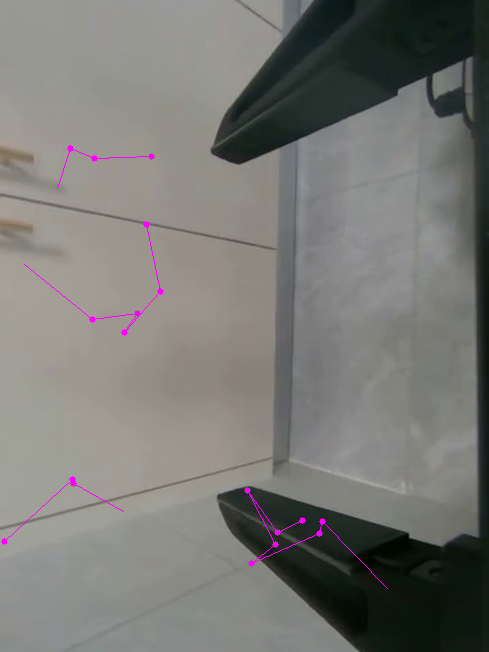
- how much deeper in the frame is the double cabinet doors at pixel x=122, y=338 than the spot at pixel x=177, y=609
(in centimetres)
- roughly 17.0 cm
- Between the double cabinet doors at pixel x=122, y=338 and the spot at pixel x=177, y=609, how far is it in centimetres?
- roughly 33.2 cm
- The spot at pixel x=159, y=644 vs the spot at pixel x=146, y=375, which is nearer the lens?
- the spot at pixel x=159, y=644
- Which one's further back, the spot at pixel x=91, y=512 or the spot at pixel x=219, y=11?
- the spot at pixel x=219, y=11
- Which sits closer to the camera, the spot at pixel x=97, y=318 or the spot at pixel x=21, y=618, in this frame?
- the spot at pixel x=21, y=618
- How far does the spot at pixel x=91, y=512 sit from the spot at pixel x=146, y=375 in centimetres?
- roughly 19.2 cm
